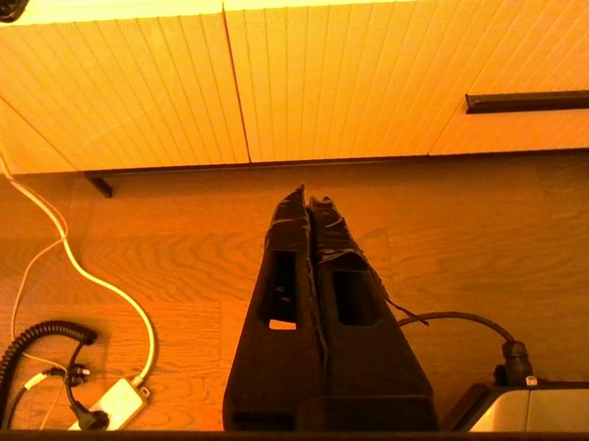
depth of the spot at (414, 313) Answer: 29.8 in
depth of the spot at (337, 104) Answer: 23.0 in
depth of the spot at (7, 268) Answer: 31.8 in
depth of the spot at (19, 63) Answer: 18.1 in
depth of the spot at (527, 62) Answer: 20.8 in
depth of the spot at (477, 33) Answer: 18.7 in
